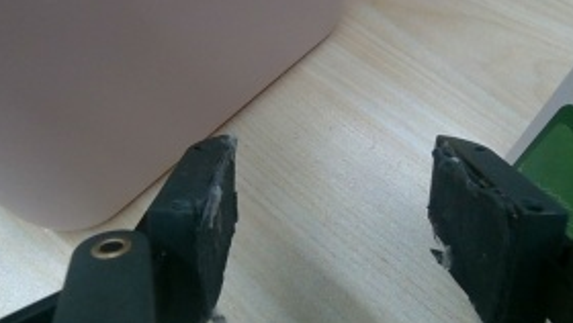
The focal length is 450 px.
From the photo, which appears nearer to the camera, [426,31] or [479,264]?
[479,264]

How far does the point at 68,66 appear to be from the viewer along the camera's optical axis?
99 mm

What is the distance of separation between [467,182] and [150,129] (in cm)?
9.3

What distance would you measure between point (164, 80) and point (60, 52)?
0.111ft

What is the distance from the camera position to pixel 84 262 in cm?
6.4

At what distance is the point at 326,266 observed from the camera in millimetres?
142

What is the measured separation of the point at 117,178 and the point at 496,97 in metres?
0.14

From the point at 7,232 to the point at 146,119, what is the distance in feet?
0.22

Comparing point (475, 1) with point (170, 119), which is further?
point (475, 1)

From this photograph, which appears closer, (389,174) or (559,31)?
(389,174)

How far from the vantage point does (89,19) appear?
0.10m

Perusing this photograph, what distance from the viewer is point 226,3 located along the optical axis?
12.4cm

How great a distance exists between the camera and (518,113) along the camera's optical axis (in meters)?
0.17

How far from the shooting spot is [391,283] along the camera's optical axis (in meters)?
0.14

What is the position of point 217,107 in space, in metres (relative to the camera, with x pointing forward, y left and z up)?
(0.156, 0.024, 0.019)

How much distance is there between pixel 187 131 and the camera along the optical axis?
0.15 m

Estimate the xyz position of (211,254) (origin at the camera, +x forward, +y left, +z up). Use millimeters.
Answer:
(81, 13, -17)

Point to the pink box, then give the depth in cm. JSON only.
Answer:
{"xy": [86, 25], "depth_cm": 9.6}
